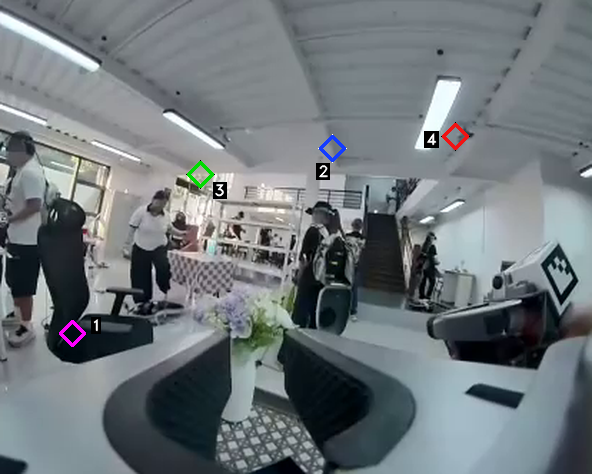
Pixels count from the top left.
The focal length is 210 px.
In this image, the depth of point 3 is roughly fifteen feet.
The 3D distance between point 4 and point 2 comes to six feet.
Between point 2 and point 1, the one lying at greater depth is point 2.
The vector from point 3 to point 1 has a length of fifteen feet.
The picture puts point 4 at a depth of nine feet.
